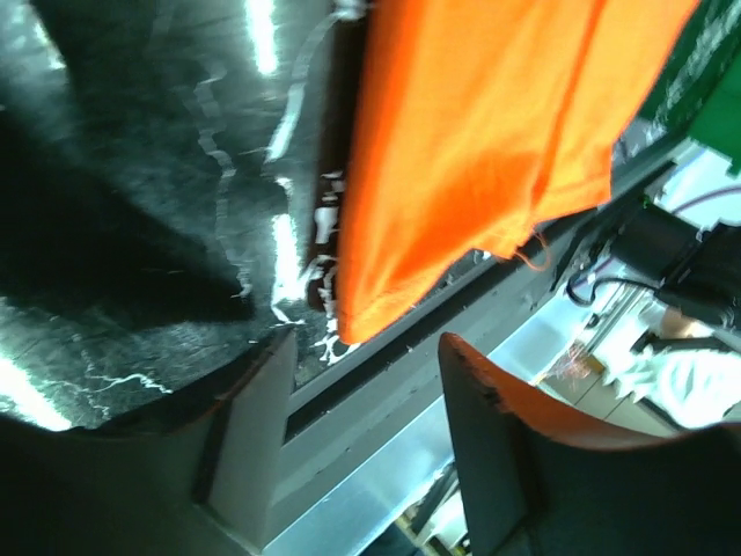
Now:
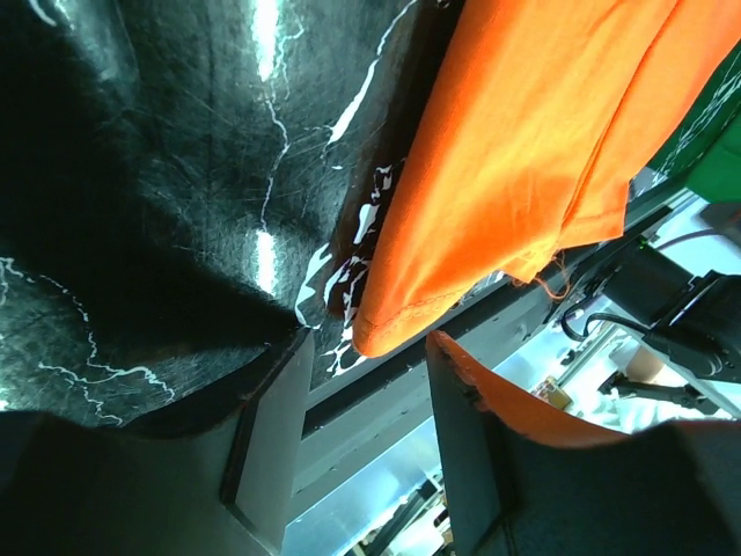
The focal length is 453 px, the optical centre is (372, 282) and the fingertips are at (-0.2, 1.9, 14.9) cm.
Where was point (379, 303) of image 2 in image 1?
[350, 295]
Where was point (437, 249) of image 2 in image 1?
[401, 239]
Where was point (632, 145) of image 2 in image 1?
[603, 110]
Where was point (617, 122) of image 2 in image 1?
[576, 92]
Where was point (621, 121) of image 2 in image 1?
[580, 90]
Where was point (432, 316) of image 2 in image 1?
[408, 300]
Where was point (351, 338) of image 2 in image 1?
[336, 328]
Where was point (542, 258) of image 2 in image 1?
[518, 233]
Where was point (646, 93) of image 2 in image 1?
[603, 60]
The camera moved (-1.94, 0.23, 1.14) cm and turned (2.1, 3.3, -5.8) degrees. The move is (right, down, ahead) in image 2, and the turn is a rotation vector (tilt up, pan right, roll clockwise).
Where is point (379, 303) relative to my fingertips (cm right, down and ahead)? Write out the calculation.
Match in image 1: (350, 295)
Lens distortion: small
With the camera's turn undone = (350, 295) rotated by (-2.1, -3.3, 5.8) degrees = (322, 308)
Shift in x = 322 - 379 = -57 px
Pixels from centre = 322 - 372 = -50 px
Depth = (focal length · move right - pixels from centre · move ahead) / shift = (453 · (-1.94) - (-50) · 1.14) / (-57) = (-878.82 - (-57)) / (-57) = -821.82 / (-57) = 14.4 cm
Right of the camera = (x - centre x) · depth / focal length = (379 - 372) · 14.4 / 453 = 0.2 cm
Down from the camera = (y - centre y) · depth / focal length = (303 - 282) · 14.4 / 453 = 0.7 cm
Offset = (right, down, depth) - fingertips = (0.2, 0.7, 14.4) - (-0.2, 1.9, 14.9) = (0.4, -1.2, -0.5) cm
Between the fingers? maybe
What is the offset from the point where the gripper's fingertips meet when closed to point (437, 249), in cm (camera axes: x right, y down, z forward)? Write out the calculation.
Match in image 1: (401, 239)
Lens distortion: small
With the camera's turn undone = (401, 239) rotated by (-2.1, -3.3, 5.8) degrees = (378, 258)
Shift in x = 378 - 437 = -59 px
Pixels from centre = 378 - 372 = 6 px
Depth = (focal length · move right - pixels from centre · move ahead) / shift = (453 · (-1.94) - 6 · 1.14) / (-59) = (-878.82 - 6.84) / (-59) = -885.66 / (-59) = 15.0 cm
Right of the camera = (x - centre x) · depth / focal length = (437 - 372) · 15.0 / 453 = 2.2 cm
Down from the camera = (y - centre y) · depth / focal length = (249 - 282) · 15.0 / 453 = -1.1 cm
Offset = (right, down, depth) - fingertips = (2.2, -1.1, 15.0) - (-0.2, 1.9, 14.9) = (2.4, -3.0, 0.1) cm
Between the fingers? no
